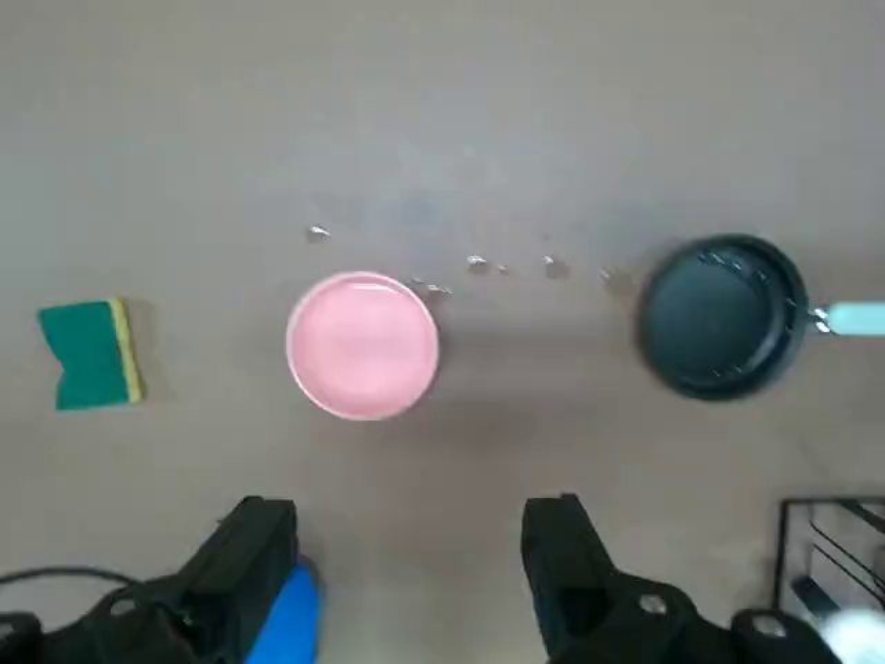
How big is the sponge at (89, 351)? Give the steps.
Physical size ≈ 10.2 cm
Edge pixels: (80, 304), (100, 405)
Size in the image = √((100 − 80)² + (405 − 304)²) = 103 px
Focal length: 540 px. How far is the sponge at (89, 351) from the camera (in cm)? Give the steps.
Distance = focal length × physical size / size in the image = 540 × 10.2 / 103 = 53.5 cm
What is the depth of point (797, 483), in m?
0.571
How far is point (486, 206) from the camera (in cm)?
51.5
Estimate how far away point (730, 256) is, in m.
0.527
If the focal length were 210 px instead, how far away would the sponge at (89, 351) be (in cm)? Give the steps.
Distance = focal length × physical size / size in the image = 210 × 10.2 / 103 = 20.8 cm
